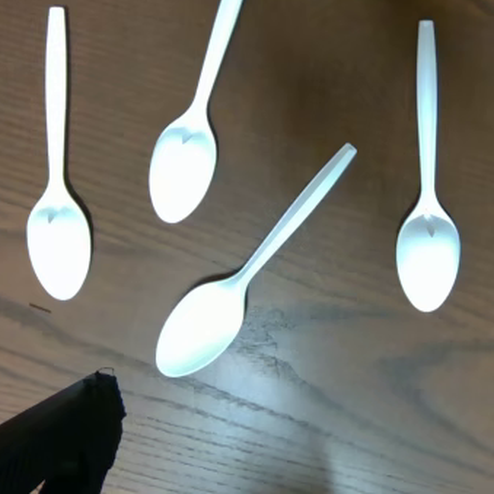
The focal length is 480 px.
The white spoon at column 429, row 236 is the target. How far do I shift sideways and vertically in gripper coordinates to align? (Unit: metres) Move the gripper 0.07 metres right and 0.05 metres down.
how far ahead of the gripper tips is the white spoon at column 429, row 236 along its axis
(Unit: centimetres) 18 centimetres in the pointing direction.
